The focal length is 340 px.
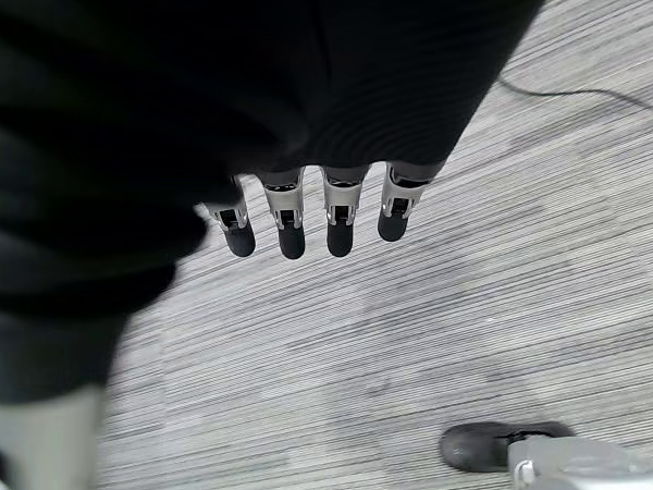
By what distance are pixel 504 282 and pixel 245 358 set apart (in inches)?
22.14

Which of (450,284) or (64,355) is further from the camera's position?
(450,284)

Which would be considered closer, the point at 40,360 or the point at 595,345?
the point at 40,360

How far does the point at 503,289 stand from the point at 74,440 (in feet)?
2.064

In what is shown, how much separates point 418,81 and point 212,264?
0.876 metres

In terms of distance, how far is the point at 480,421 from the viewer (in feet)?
1.878

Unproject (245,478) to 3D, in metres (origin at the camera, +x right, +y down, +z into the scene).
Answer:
(-0.176, 0.508, 0.720)

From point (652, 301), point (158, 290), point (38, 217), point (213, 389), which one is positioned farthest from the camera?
point (213, 389)

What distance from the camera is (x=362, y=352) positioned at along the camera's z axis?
0.668 meters

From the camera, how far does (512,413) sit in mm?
559

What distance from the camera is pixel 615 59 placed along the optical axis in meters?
0.636

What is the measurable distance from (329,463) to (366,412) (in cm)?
12.8

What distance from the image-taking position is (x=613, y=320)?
54.4cm

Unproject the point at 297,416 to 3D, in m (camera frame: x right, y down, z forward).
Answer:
(-0.060, 0.357, 0.697)

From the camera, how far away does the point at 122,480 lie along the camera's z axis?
875mm

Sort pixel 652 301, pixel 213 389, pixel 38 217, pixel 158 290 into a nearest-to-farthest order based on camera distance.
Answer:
pixel 38 217 < pixel 158 290 < pixel 652 301 < pixel 213 389

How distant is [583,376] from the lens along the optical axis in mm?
540

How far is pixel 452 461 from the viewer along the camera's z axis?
567mm

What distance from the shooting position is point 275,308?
2.529ft

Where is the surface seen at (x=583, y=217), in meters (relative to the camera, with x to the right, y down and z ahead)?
(0.430, -0.045, 0.593)

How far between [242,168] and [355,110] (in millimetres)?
27

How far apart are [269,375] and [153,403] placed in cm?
37.8

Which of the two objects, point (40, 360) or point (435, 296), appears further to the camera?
point (435, 296)
